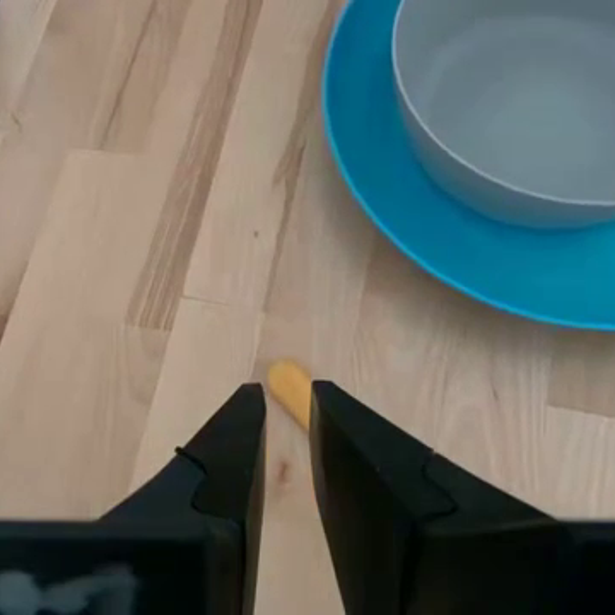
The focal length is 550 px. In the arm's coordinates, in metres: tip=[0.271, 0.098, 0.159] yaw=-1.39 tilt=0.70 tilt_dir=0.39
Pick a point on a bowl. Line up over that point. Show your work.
Bowl: at (588, 105)
Spot straight below the gripper: (311, 457)
Offset right in the picture: about 0.150 m
Offset up in the picture: about 0.177 m
Picture right, in the arm's axes = (cos(yaw), sin(yaw)) = (cos(-1.39), sin(-1.39)) = (0.180, -0.984)
Picture up, in the arm's axes = (-sin(yaw), cos(yaw)) = (0.984, 0.180)
Move = offset right * picture right + offset up * picture up = 0.150 * (0.180, -0.984) + 0.177 * (0.984, 0.180) = (0.201, -0.116) m
Target = tip + move = (0.271, 0.098) + (0.201, -0.116) = (0.472, -0.018) m
Length of the move = sqrt(0.201^2 + (-0.116)^2) = 0.232 m
Lined up to begin with (within 0.02 m)? 0.232 >= 0.02, so no
